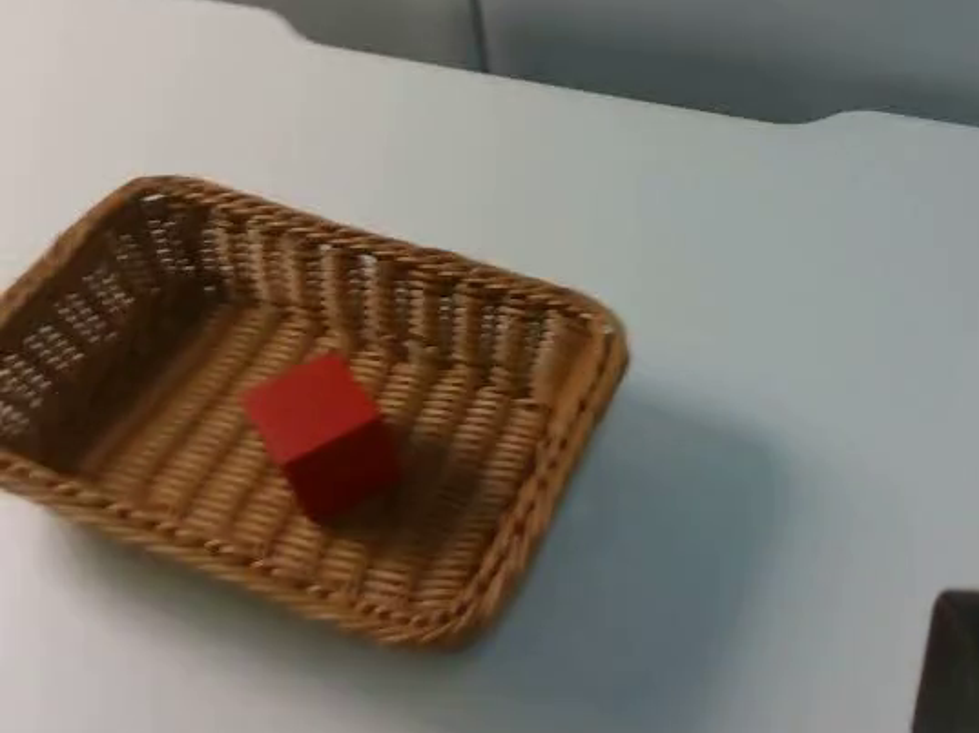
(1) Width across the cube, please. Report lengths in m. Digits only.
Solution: 0.052
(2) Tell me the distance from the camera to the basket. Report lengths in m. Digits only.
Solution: 0.489
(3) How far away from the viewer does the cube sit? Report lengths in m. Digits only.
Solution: 0.505
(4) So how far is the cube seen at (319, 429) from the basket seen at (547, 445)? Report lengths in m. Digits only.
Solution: 0.105
